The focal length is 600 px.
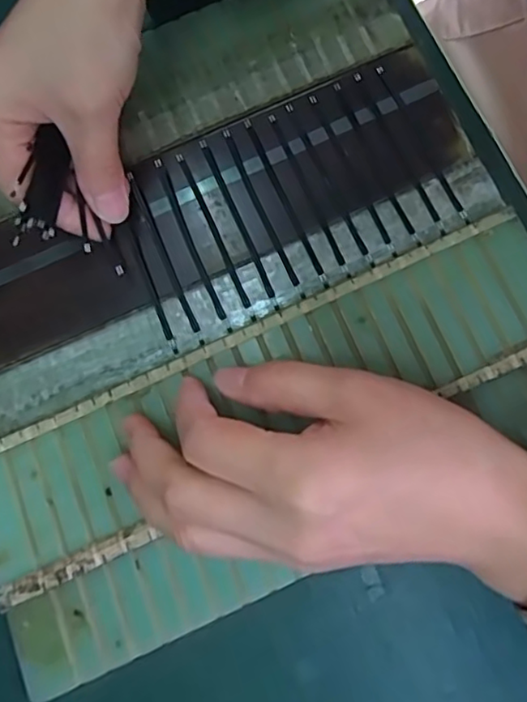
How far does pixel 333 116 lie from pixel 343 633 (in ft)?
0.731

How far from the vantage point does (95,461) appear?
28.1 cm

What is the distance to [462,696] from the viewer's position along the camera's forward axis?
28.1 cm

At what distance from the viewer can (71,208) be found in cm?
25.8

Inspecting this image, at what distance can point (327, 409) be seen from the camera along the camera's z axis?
0.753 feet

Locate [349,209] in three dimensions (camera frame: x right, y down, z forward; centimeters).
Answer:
(4.1, -6.9, 27.4)

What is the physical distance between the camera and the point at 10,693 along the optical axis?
0.965 ft

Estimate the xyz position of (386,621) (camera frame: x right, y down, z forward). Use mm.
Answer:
(51, 102, 281)

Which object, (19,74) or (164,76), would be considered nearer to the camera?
(19,74)

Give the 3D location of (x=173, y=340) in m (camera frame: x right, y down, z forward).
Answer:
(-0.041, -0.009, 0.281)

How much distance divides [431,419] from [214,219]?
13.1 cm

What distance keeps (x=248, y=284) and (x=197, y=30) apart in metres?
0.135

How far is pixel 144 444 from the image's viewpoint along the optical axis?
25.6 centimetres

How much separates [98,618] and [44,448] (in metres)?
0.071

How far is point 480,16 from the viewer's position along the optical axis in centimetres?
38.7

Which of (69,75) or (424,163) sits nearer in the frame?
(69,75)

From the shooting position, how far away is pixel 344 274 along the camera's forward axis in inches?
10.76

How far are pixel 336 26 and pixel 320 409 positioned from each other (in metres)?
0.188

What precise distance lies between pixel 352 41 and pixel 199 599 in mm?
261

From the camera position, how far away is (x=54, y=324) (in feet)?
0.935

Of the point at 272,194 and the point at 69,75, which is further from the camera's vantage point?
the point at 272,194
